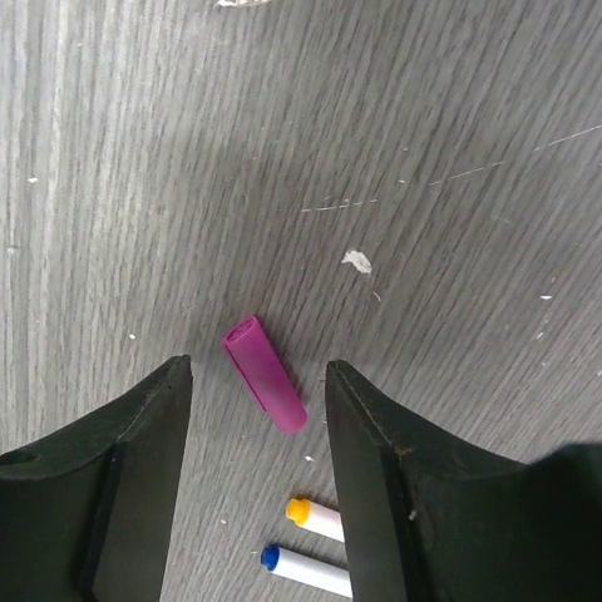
**Estimate depth: the white pen near x=284, y=563. I need it in centimeters.**
19.9 centimetres

**State the lateral offset of the white pen near x=284, y=563 with respect to the gripper tips. I need it in centimeters.**
right: 1.0 centimetres

**From where this photo was taken, how far away is the magenta pen cap near x=247, y=345 in centimeters?**
14.5 centimetres

